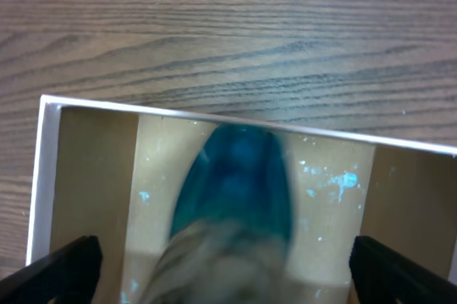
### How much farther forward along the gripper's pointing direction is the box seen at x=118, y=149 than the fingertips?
10.0 centimeters.

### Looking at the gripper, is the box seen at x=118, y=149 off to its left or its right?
Left.

